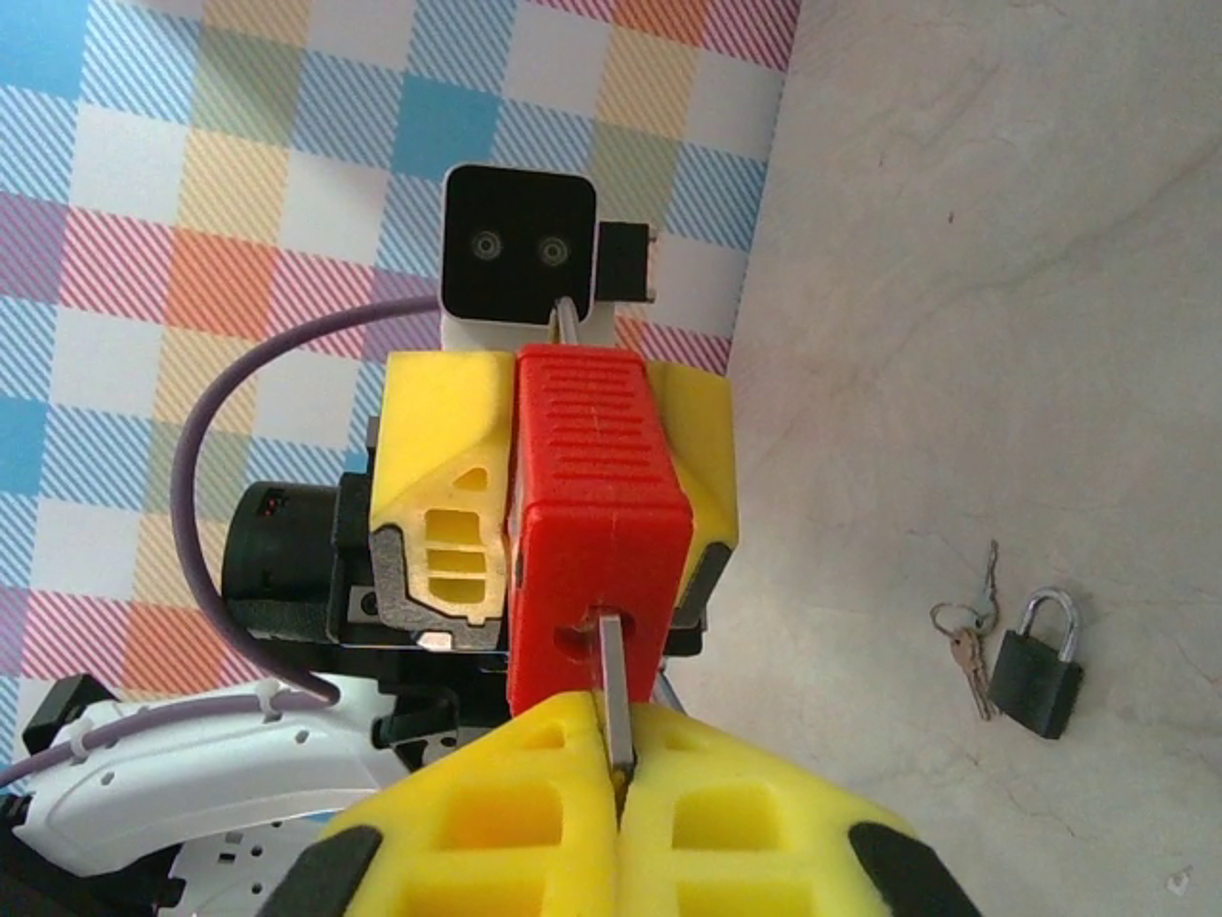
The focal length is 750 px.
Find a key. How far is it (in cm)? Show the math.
Location: (965, 640)
Edge pixels: (963, 629), (978, 714)
Size in pixels = sqrt((978 - 963)^2 + (714 - 629)^2) = 86 px
Physical size ≈ 3.5 cm
Depth = focal length * physical size / size in pixels = 750 * 3.5 / 86 = 30.5 cm
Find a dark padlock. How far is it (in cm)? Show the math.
Location: (1033, 688)
Edge pixels: (1021, 723), (1065, 593)
Size in pixels = sqrt((1065 - 1021)^2 + (723 - 593)^2) = 137 px
Physical size ≈ 5.1 cm
Depth = focal length * physical size / size in pixels = 750 * 5.1 / 137 = 27.9 cm
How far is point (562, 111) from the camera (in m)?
0.698
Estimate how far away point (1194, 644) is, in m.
0.227
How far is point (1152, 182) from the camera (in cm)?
27.0
